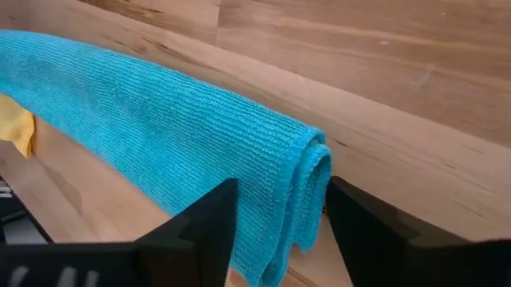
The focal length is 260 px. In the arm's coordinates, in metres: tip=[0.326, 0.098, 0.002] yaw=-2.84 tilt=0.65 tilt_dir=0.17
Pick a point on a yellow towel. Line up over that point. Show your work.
Yellow towel: pixel (17, 118)
Spot straight below the gripper: (285, 188)
Gap right in the image ≈ -0.339 m
Gap up in the image ≈ -0.003 m
Image right, in the arm's axes = (cos(yaw), sin(yaw)) = (cos(-2.84), sin(-2.84)) = (-0.955, -0.297)
Image up, in the arm's axes = (-sin(yaw), cos(yaw)) = (0.297, -0.955)
Move = gap right × image right + gap up × image up = -0.339 × (-0.955, -0.297) + (-0.003) × (0.297, -0.955) = (0.323, 0.104) m
Goal = tip + move = (0.326, 0.098) + (0.323, 0.104) = (0.649, 0.202) m
Length of the move = √(0.323² + 0.104²) = 0.339 m
Lined up already (within 0.02 m)? 0.339 ≥ 0.02, so no
